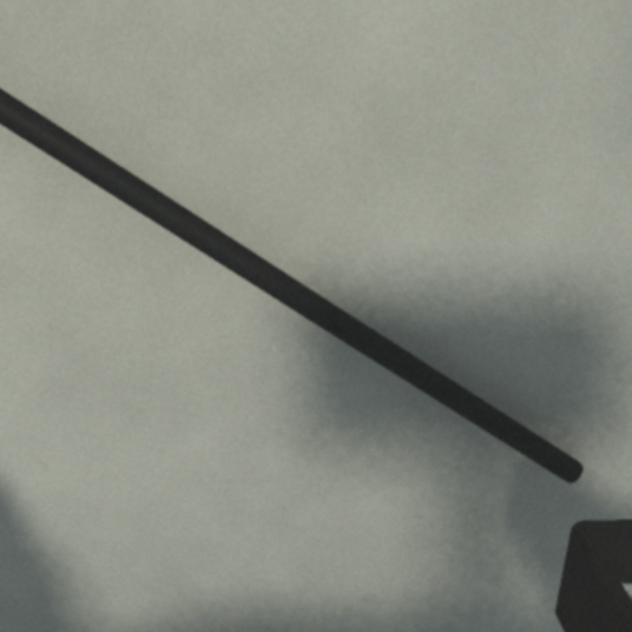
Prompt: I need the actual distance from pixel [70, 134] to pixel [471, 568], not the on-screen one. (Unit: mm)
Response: 122 millimeters

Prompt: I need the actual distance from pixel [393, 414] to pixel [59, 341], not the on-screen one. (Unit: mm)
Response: 66 millimeters

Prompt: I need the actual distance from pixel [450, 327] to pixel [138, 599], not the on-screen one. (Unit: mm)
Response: 89 millimeters

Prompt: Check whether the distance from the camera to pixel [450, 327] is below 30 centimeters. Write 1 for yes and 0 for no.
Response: 1

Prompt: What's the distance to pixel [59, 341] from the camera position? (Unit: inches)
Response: 5.1 inches

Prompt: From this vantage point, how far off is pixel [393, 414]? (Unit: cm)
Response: 14.4 centimeters

